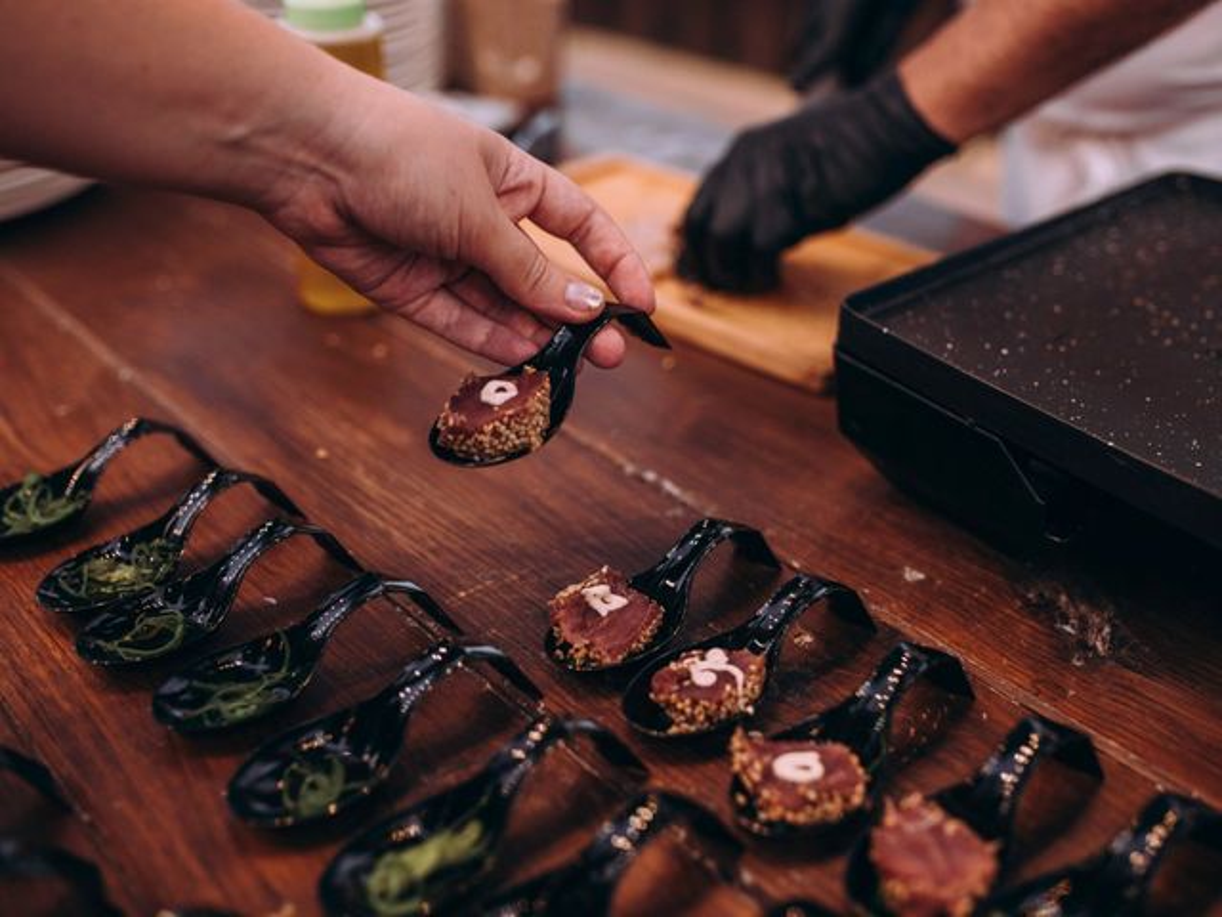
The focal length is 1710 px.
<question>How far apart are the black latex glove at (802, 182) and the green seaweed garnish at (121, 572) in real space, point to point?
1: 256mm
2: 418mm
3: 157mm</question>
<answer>2</answer>
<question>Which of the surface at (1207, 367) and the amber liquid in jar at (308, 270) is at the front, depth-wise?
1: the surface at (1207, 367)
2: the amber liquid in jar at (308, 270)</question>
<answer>1</answer>
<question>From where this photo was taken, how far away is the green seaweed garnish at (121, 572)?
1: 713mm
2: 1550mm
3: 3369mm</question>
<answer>1</answer>
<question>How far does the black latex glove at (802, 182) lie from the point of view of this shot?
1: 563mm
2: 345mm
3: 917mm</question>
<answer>3</answer>
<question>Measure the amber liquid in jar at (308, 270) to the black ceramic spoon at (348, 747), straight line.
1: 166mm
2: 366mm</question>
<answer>2</answer>
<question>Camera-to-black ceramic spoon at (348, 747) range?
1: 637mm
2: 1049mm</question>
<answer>1</answer>
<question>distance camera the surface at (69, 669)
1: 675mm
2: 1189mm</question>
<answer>1</answer>
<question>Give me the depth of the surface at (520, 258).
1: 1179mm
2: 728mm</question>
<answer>2</answer>
